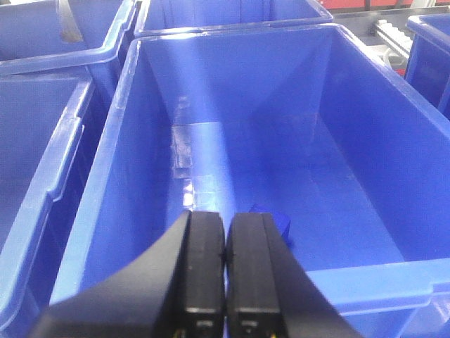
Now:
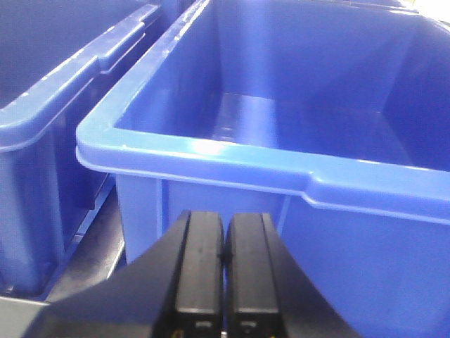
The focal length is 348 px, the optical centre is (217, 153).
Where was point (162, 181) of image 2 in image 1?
hidden
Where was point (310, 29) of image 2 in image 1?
[238, 57]
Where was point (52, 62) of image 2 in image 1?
[1, 149]
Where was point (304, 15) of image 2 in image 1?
[230, 45]
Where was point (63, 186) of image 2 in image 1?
hidden
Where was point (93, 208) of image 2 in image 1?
hidden
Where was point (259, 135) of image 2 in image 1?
[213, 168]
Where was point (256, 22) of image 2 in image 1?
[187, 60]
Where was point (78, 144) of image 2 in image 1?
hidden
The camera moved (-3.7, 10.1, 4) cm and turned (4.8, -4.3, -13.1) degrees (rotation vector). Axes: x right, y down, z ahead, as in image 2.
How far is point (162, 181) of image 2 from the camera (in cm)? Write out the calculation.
Same point in image 1: hidden, so can't triangulate
Depth by eye ≈ 18.2 cm
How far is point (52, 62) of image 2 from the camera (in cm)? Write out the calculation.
Same point in image 1: (1, 149)
Lens distortion: small
With the camera's turn undone = (1, 149) rotated by (-4.8, 4.3, 13.1) degrees = (39, 134)
Disparity in y = 134 - 62 = 72 px
Pixels from centre = 134 - 153 = -19 px
Depth = (focal length · move down - pixels from centre · move ahead) / disparity = (348 · 10.1 - (-19) · 4) / 72 = (3514.8 - (-76)) / 72 = 3590.8 / 72 = 49.9 cm
